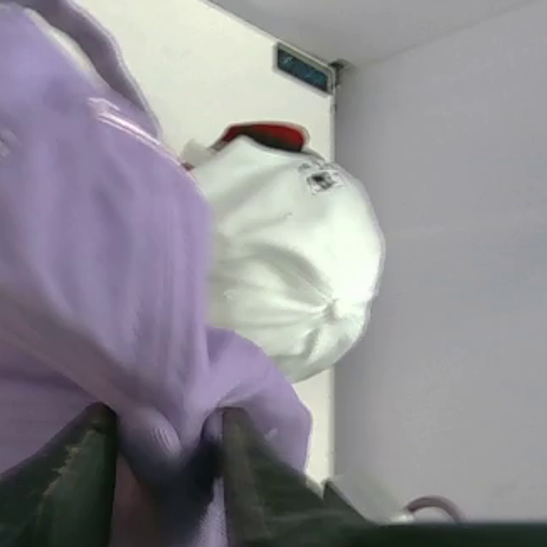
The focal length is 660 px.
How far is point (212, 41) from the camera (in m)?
0.722
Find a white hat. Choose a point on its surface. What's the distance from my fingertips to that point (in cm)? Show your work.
Where the fingertips would meet: at (167, 420), depth ≈ 14.9 cm
White hat: at (298, 238), depth ≈ 40.5 cm
Ahead = object depth − fingertip depth = 40.5 − 14.9 = 25.6 cm
Right of the fingertips ≈ 7.1 cm
Down from the fingertips ≈ -8.3 cm
Distance = √(ahead² + right² + down²) = √(25.6² + 7.1² + (-8.3)²) = 27.8 cm
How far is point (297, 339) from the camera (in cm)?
42.8
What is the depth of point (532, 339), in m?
0.714
